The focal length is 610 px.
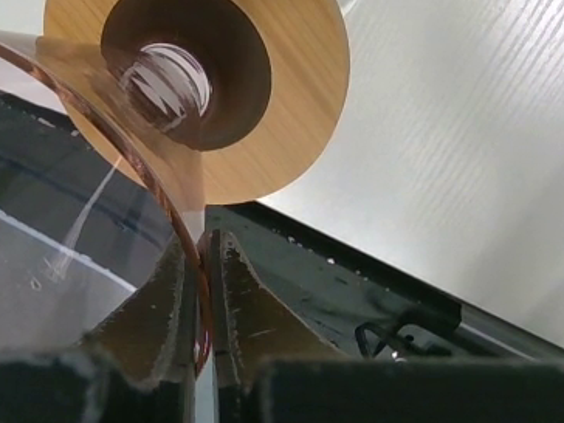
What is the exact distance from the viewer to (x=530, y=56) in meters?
0.329

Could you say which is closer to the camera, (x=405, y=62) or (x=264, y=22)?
(x=264, y=22)

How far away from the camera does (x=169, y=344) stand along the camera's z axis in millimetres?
79

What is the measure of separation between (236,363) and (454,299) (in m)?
0.392

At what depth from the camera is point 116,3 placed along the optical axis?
21.6 centimetres

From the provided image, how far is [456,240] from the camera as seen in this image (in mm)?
410

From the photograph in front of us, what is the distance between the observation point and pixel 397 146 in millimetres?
381

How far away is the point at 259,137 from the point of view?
0.763 ft

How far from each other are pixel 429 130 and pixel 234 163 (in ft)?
0.548

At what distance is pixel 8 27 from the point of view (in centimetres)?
40.5

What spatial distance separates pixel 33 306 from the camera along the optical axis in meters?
0.178

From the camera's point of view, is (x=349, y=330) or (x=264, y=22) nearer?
(x=264, y=22)

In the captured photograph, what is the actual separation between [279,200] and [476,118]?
14.1 cm

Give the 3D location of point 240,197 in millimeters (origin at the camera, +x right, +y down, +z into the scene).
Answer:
(-18, -6, 254)

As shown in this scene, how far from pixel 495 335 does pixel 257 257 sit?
174 mm

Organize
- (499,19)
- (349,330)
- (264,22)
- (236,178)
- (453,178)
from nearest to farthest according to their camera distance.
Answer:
(264,22) < (236,178) < (499,19) < (453,178) < (349,330)

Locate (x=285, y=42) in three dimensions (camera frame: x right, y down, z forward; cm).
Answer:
(0.1, -5.8, 20.8)

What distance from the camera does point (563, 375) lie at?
0.036 metres

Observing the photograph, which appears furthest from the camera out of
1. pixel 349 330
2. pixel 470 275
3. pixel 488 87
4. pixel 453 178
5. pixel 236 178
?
pixel 349 330

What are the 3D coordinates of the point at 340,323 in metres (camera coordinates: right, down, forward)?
(0.043, 0.084, 0.478)

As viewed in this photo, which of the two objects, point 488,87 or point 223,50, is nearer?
point 223,50

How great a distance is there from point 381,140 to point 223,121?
171 mm
